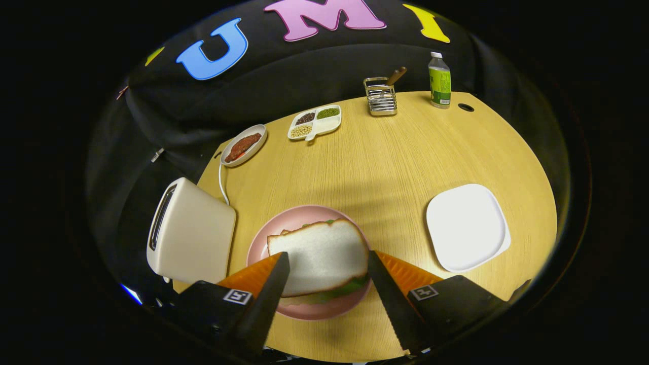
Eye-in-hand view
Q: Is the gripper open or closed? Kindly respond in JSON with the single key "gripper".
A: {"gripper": "open"}
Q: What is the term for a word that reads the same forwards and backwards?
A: Such a word is called a palindrome.
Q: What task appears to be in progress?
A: Assembling or handling a sandwich
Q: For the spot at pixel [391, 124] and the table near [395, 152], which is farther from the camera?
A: spot at pixel [391, 124]
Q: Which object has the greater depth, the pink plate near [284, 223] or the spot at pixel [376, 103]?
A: spot at pixel [376, 103]
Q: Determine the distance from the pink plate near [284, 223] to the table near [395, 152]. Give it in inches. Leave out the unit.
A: 10.3
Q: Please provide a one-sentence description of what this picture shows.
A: A wide-angle view shows a gripper at a sandwich on a pink plate, on a wooden table that also holds a white toaster-like appliance, a white plate, a divided dish of small foods, a dish of reddish food, a metal rack and a bottle.
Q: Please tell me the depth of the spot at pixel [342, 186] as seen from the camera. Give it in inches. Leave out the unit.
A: 11.9
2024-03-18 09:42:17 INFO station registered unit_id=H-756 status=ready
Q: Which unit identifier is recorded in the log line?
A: The recorded unit identifier is H-756.
